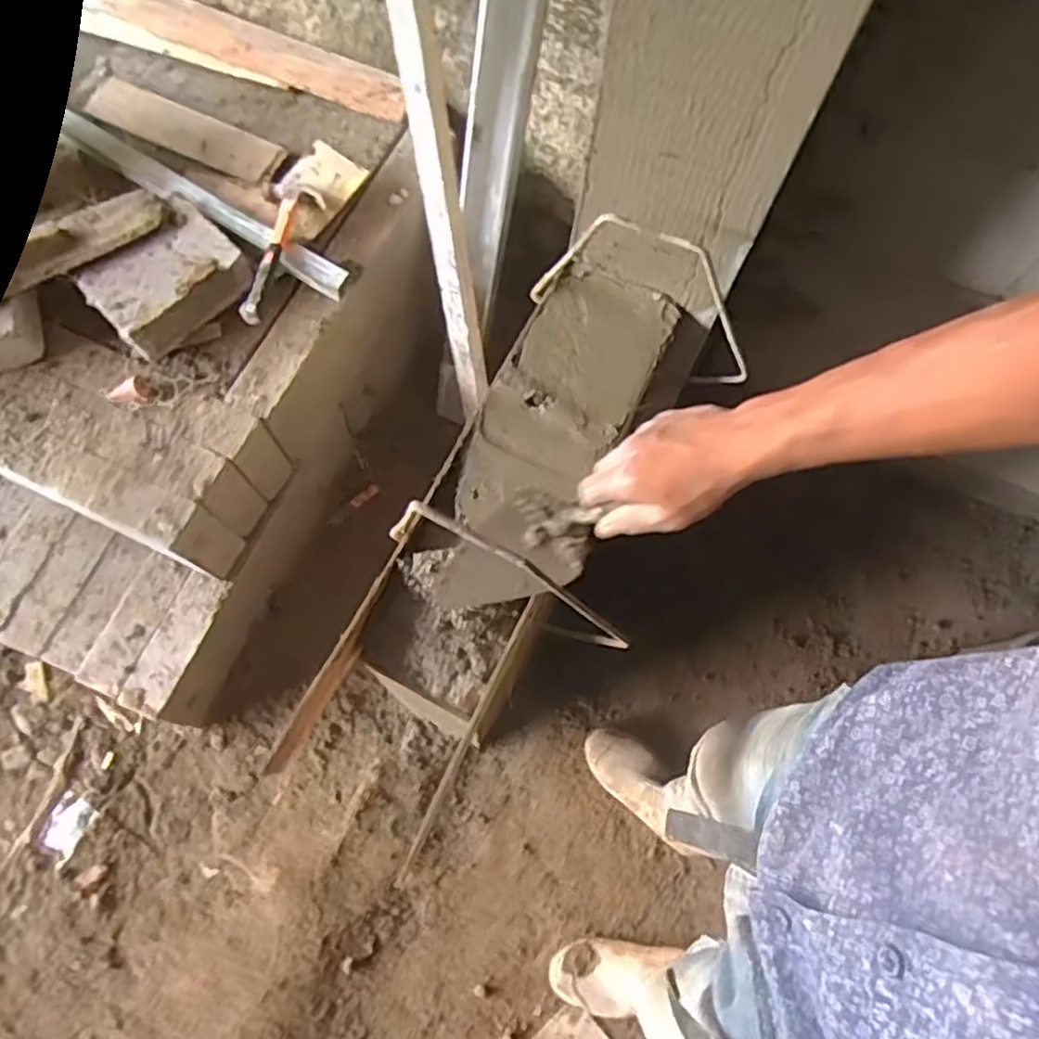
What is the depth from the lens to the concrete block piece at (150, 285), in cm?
107.4
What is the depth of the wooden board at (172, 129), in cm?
119.3
